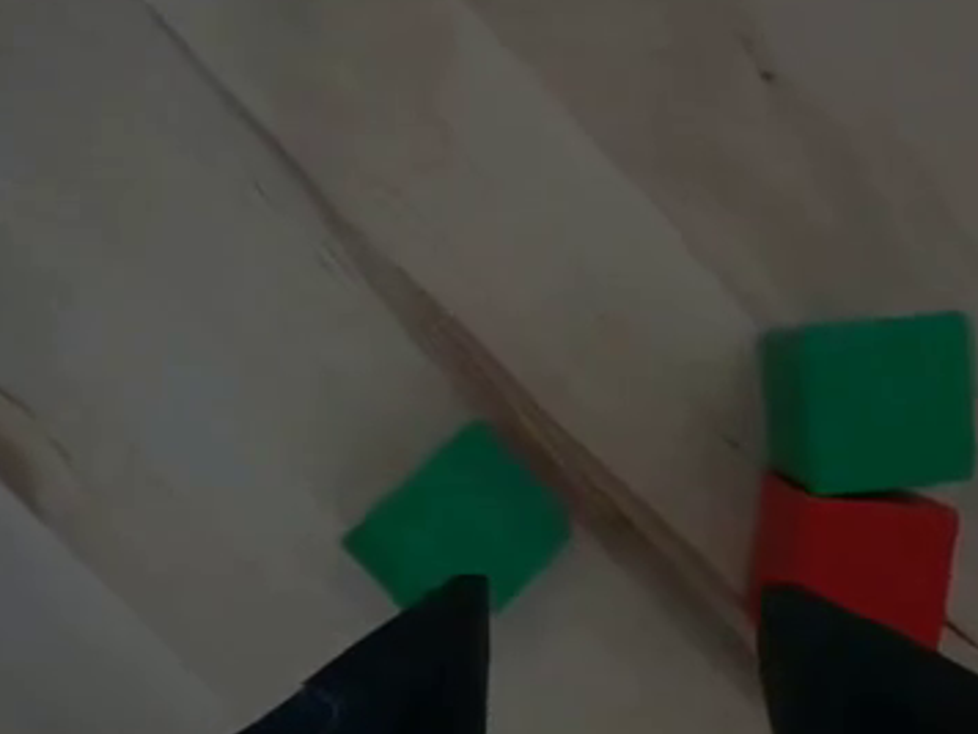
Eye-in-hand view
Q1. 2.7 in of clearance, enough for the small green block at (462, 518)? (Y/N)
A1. Y

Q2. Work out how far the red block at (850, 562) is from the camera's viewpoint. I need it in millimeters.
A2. 159 mm

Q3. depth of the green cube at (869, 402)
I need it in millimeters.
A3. 156 mm

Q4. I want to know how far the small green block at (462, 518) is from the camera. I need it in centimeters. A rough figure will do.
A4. 17 cm

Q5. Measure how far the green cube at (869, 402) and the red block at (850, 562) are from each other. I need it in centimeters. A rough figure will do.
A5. 3 cm

